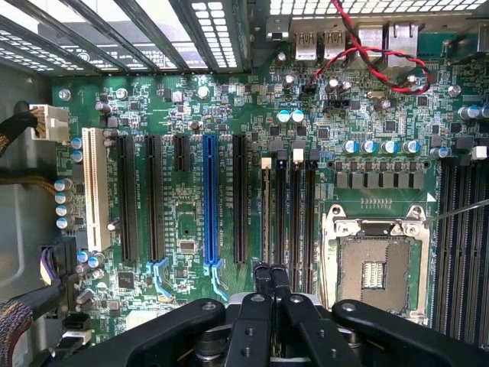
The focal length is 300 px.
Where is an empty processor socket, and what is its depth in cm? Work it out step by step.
Pixel: (374, 264)
Edges: (339, 272), (407, 275)
Size in pixels = √((407 - 339)² + (275 - 272)²) = 68 px
True size ≈ 4.7 cm
Depth = focal length × true size / size in pixels = 300 × 4.7 / 68 = 20.7 cm
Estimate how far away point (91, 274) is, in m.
0.225
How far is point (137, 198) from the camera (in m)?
0.218
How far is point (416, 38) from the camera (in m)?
0.171
